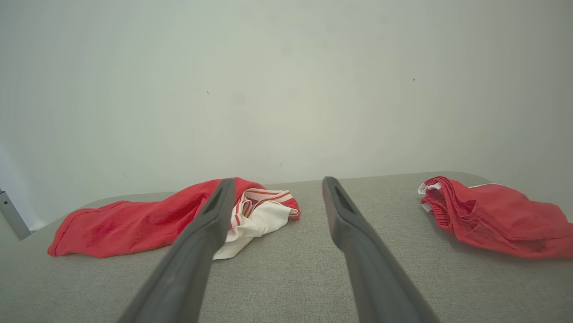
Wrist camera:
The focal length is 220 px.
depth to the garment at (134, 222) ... 14.5 in
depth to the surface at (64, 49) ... 26.1 in
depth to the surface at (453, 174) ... 19.9 in
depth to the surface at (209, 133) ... 27.3 in
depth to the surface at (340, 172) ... 26.7 in
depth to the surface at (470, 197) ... 10.7 in
